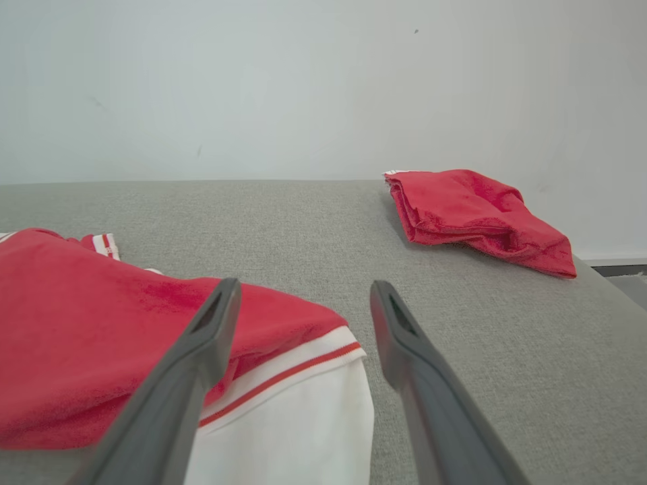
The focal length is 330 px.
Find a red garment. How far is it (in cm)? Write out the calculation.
Pixel: (458, 207)
Endpoints: (391, 194), (563, 235)
Span in the image = sqrt((563 - 391)**2 + (235 - 194)**2) = 177 px
Real span ~ 15.5 cm
Distance from the camera = focal length * real span / span in the image = 330 * 15.5 / 177 = 28.9 cm
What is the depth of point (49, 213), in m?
0.339
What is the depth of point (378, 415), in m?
0.177
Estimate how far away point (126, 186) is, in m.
0.409
